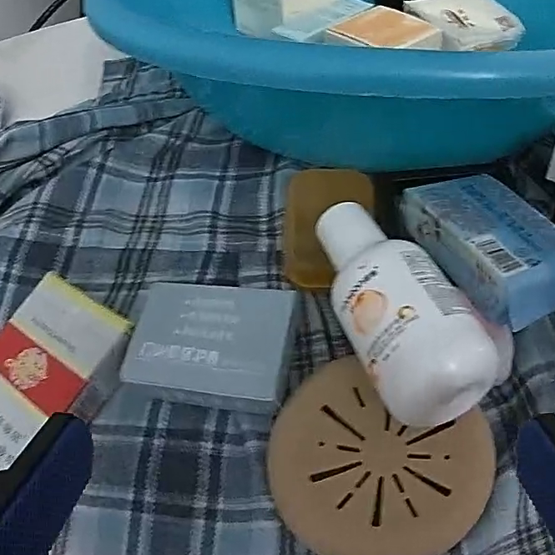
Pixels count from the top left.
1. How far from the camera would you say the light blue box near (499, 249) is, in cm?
The camera is 17.7 cm from the light blue box near (499, 249).
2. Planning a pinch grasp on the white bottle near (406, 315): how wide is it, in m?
Just about 0.038 m.
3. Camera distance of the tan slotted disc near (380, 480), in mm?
Depth: 163 mm.
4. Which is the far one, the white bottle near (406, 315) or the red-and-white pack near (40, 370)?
The red-and-white pack sits farther back.
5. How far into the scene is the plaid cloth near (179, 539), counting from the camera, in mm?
Looks like 167 mm.
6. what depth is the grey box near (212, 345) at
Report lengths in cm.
Somewhere near 19.2 cm.
